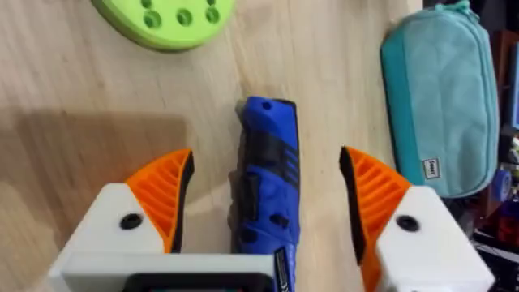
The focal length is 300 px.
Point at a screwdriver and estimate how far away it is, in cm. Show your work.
Pixel: (265, 174)
Opposite edges: (238, 191), (298, 195)
Apparent span = √((298 - 238)² + (195 - 191)²) = 60 px
Physical span ≈ 4.5 cm
Distance from the camera = focal length · physical span / apparent span = 300 · 4.5 / 60 = 22.5 cm
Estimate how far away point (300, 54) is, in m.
0.26
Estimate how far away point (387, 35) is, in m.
0.35
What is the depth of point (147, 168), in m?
0.18
